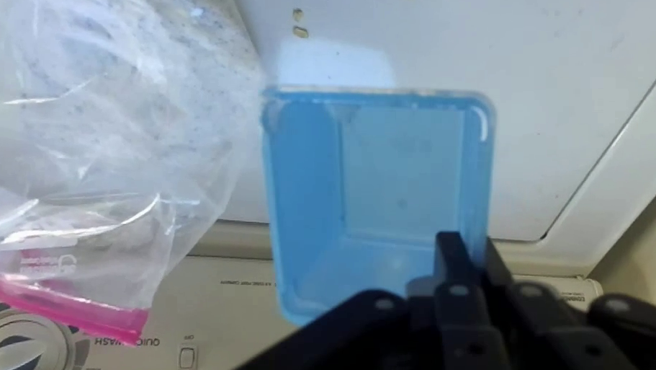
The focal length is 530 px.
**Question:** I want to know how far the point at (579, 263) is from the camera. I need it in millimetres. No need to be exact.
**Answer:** 557 millimeters.

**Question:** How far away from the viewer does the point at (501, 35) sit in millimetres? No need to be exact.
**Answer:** 363 millimeters.

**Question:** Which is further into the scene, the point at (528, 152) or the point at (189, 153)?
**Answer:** The point at (528, 152).

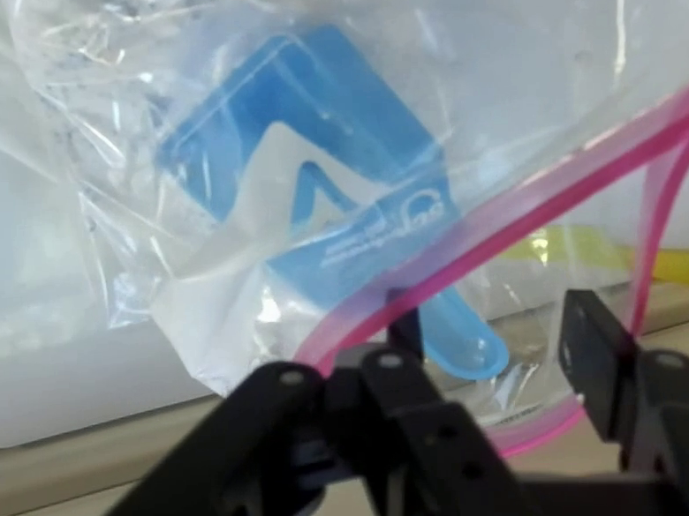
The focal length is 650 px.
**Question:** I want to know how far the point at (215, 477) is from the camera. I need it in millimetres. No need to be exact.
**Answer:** 92 millimeters.

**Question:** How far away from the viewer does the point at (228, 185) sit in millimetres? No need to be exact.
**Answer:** 237 millimeters.

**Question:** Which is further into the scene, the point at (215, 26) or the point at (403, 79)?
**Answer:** The point at (403, 79).

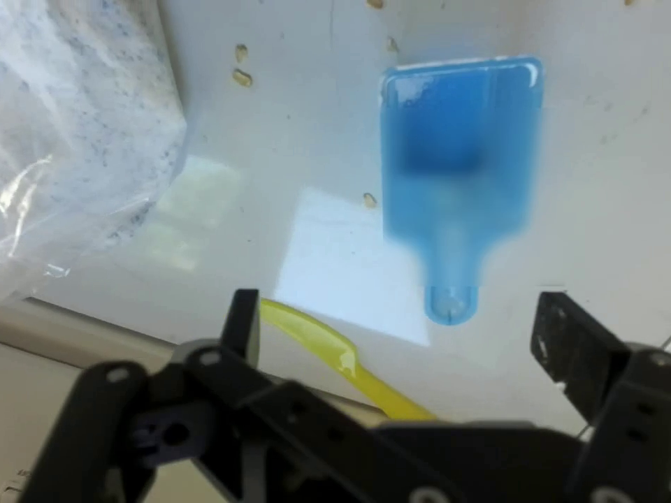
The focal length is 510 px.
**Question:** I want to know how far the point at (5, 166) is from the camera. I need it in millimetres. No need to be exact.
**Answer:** 251 millimeters.

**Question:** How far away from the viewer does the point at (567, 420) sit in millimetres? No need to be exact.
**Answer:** 359 millimeters.

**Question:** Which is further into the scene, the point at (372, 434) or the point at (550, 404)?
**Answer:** The point at (550, 404).

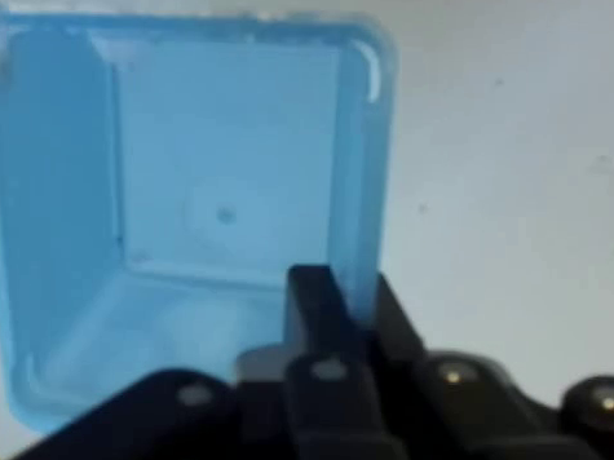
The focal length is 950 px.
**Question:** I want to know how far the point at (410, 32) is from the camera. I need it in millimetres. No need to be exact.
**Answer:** 218 millimeters.

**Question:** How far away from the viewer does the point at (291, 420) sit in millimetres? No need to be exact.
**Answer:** 115 millimeters.

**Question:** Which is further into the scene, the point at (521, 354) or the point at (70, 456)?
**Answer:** The point at (521, 354).

